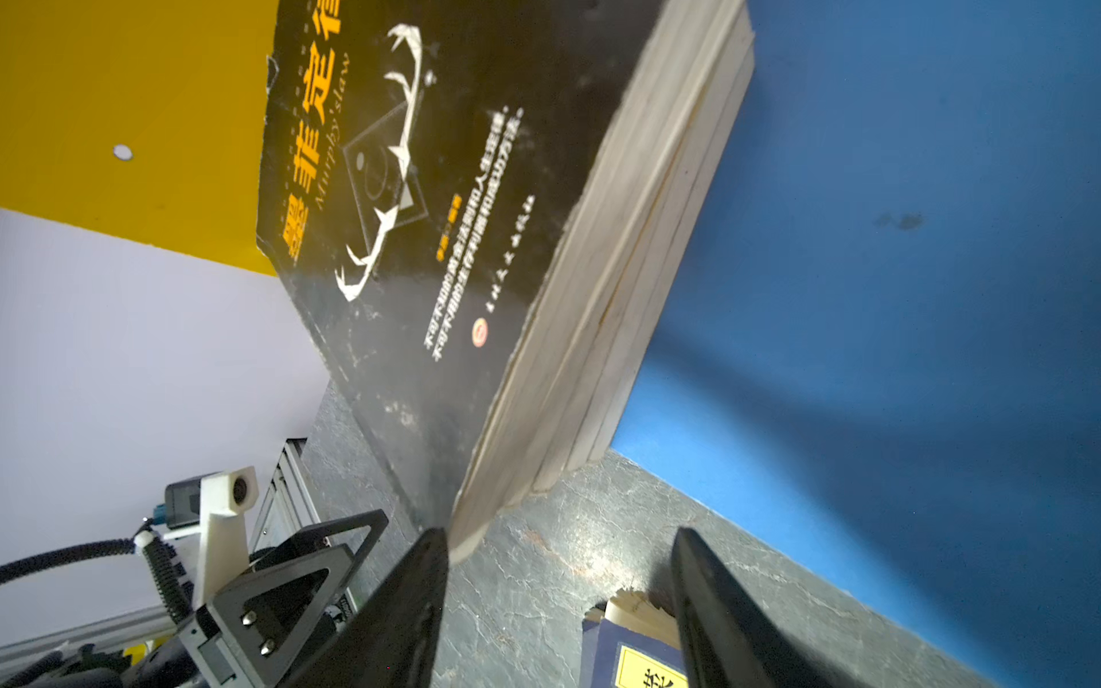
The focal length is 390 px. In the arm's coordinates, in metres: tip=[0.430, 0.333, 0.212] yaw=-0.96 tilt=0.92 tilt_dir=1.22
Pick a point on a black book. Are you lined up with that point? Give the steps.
Black book: at (495, 141)
Spot straight below the gripper: (642, 516)
Error right in the image ~ 0.003 m
Error up in the image ~ 0.090 m
Image right, in the arm's axes = (cos(yaw), sin(yaw)) = (cos(-0.96), sin(-0.96)) = (0.574, -0.819)
Image up, in the arm's axes = (-sin(yaw), cos(yaw)) = (0.819, 0.574)
Move = error right * image right + error up * image up = 0.003 * (0.574, -0.819) + 0.090 * (0.819, 0.574) = (0.075, 0.049) m
Target = tip + move = (0.430, 0.333) + (0.075, 0.049) = (0.505, 0.382) m
Length of the move = sqrt(0.075**2 + 0.049**2) = 0.090 m
Lined up (within 0.02 m)? 0.090 >= 0.02, so no
